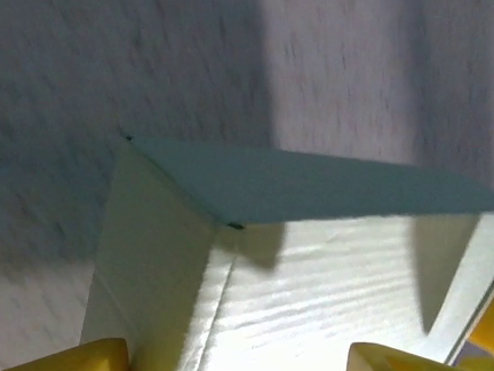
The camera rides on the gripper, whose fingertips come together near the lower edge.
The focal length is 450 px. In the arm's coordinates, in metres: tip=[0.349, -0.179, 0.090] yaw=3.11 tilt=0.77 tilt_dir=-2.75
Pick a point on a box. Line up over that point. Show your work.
Box: at (300, 306)
Going straight down, the gripper lands at: (236, 364)
Gap right in the picture ≈ 0.016 m
Gap up in the picture ≈ 0.010 m
Picture right, in the arm's axes = (cos(yaw), sin(yaw)) = (cos(3.11), sin(3.11)) = (-1.000, 0.032)
Picture up, in the arm's axes = (-sin(yaw), cos(yaw)) = (-0.032, -1.000)
Move = gap right · picture right + gap up · picture up = 0.016 · (-1.000, 0.032) + 0.010 · (-0.032, -1.000) = (-0.016, -0.009) m
New position = tip + move = (0.349, -0.179) + (-0.016, -0.009) = (0.333, -0.188) m
Length of the move = √((-0.016)² + (-0.009)²) = 0.018 m
Lined up already (within 0.02 m)? 0.018 < 0.02, so yes
